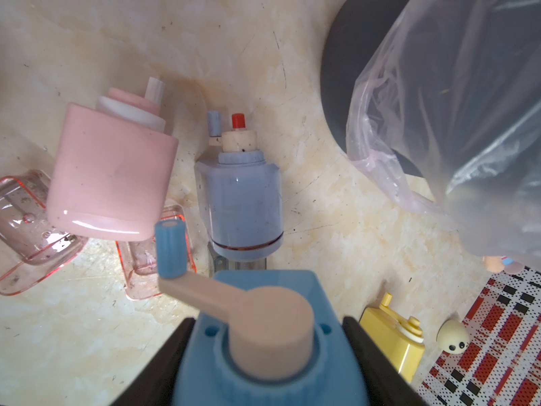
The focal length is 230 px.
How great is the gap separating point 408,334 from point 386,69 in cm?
34.9

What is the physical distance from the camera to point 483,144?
3.32 inches

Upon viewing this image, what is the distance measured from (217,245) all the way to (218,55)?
0.154 metres

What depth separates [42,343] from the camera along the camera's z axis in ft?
0.631

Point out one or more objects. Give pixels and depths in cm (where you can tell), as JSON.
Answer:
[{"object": "clear pink plastic tray", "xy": [9, 232]}, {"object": "pink sharpener", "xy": [108, 183], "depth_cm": 11.9}, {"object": "blue plastic pencil sharpener", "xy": [207, 373], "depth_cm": 6.7}]

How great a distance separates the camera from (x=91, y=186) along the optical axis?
11.7cm

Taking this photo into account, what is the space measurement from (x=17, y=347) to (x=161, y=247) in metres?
0.219

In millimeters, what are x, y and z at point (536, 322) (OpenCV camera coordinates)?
(656, 276, 573)

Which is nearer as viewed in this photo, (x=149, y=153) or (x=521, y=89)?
(x=521, y=89)

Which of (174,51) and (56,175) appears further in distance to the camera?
(174,51)

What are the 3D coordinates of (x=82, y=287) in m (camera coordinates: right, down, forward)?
(-0.163, 0.068, 0.196)

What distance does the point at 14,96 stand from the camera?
150 mm

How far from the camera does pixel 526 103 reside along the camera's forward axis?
77mm

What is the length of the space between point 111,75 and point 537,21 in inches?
9.12

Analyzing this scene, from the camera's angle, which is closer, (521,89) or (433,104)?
(521,89)

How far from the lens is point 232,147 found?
0.153 meters

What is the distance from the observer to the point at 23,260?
0.564ft

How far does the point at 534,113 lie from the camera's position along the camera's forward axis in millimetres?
77
